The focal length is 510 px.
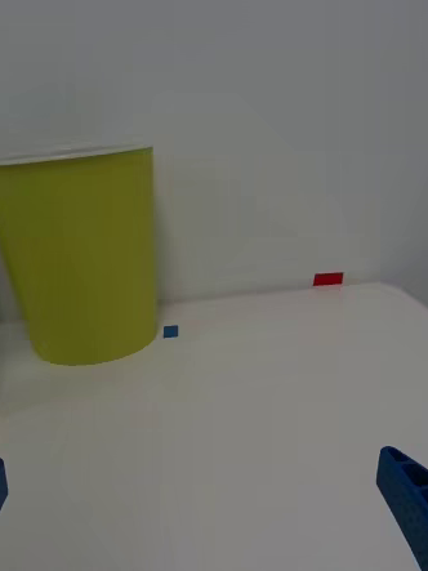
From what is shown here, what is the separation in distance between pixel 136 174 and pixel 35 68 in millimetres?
228

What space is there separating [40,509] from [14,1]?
56.4cm

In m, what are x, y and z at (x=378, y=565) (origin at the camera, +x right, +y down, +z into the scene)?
(0.097, 0.165, 0.288)

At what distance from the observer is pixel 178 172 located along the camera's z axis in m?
0.693

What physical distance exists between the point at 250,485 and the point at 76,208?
12.17 inches

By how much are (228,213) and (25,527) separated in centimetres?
49.5

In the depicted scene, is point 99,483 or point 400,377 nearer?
point 99,483

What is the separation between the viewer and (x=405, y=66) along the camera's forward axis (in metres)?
0.680

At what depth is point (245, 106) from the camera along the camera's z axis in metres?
0.674

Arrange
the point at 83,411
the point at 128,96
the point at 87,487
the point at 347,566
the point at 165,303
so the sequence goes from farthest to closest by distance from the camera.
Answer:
the point at 165,303 → the point at 128,96 → the point at 83,411 → the point at 87,487 → the point at 347,566

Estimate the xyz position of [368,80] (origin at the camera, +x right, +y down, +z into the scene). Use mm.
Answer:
(199, -265, 681)

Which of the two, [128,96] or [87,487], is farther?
[128,96]

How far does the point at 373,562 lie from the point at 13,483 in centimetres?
26.5

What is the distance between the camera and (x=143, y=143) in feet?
2.215

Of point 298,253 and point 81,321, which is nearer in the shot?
point 81,321

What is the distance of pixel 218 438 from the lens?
1.371 ft

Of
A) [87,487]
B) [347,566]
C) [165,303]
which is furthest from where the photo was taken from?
[165,303]

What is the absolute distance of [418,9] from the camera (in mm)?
658

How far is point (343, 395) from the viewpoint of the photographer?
474 millimetres

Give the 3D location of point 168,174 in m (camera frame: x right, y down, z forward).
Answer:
(-0.062, -0.149, 0.692)

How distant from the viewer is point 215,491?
0.357 meters

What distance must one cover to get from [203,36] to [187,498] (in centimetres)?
54.1

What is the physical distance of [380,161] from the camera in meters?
0.719
